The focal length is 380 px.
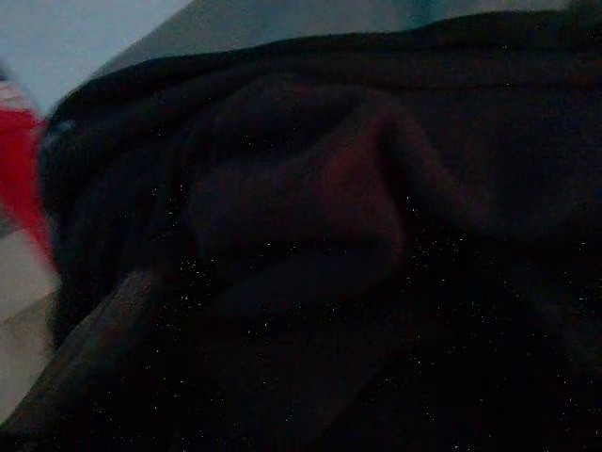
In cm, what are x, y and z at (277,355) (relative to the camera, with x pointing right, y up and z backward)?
(-0.4, -2.6, -7.3)

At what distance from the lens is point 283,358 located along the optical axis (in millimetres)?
73

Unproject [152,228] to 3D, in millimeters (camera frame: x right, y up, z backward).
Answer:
(-38, -2, -97)

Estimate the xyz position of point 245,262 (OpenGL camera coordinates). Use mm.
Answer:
(-11, -8, -78)

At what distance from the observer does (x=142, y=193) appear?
100 millimetres

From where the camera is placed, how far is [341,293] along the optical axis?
0.247ft

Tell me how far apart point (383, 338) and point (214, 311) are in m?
0.034

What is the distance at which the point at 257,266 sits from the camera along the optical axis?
77mm

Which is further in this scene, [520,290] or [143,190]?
[143,190]

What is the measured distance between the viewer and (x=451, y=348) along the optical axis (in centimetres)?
7.6

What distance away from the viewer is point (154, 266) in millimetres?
77

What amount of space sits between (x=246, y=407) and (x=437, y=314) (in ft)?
0.136

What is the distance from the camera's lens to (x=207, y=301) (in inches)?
3.02

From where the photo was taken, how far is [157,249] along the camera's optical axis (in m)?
0.081

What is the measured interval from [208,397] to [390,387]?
3.5 cm

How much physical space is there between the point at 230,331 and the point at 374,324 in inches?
1.13

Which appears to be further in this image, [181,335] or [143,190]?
[143,190]

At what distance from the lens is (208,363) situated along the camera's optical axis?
0.073 meters

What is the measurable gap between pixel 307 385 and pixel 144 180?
0.219ft

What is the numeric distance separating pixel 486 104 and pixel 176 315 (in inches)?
3.08

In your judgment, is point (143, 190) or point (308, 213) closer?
point (308, 213)
